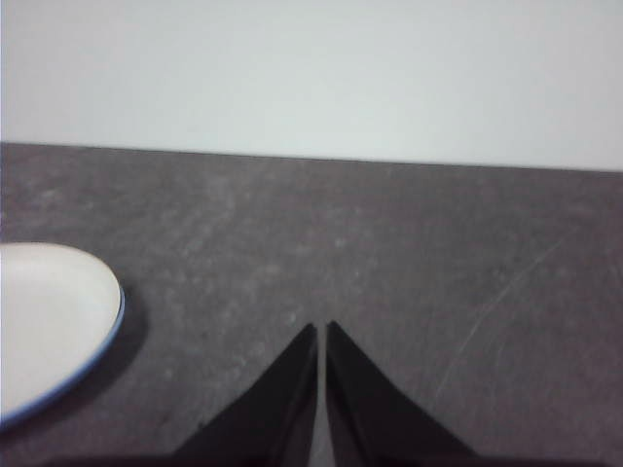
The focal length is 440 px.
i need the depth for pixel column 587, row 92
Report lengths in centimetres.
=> I'd say 65.8 cm.
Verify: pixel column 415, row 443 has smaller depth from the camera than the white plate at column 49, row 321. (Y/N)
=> Y
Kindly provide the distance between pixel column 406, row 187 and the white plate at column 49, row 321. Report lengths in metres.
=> I get 0.467 m.
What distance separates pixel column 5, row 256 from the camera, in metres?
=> I'd say 0.406 m.
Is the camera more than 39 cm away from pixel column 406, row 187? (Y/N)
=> Y
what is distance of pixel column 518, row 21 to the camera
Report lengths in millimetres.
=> Around 625 mm.
